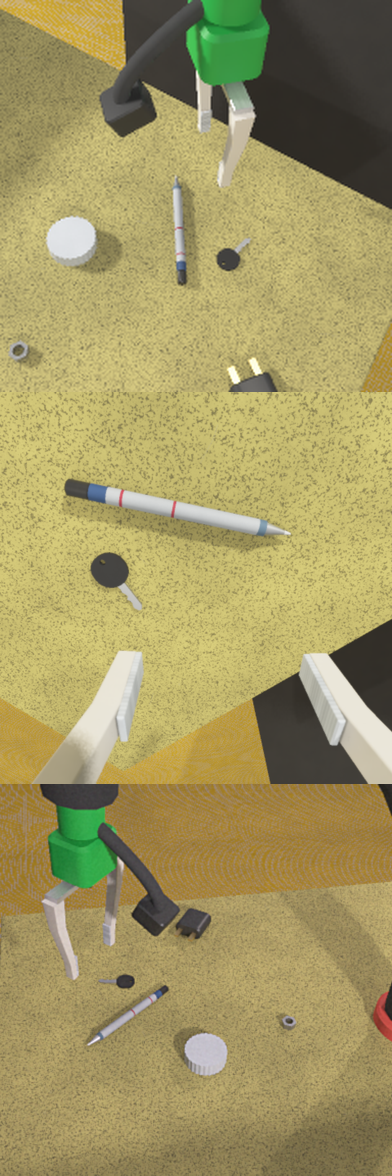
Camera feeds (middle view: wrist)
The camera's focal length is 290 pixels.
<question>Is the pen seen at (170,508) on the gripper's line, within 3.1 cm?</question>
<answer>No.</answer>
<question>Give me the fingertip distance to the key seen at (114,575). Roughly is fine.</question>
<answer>Looks like 0.12 m.</answer>
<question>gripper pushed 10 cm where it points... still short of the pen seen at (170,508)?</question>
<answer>No.</answer>
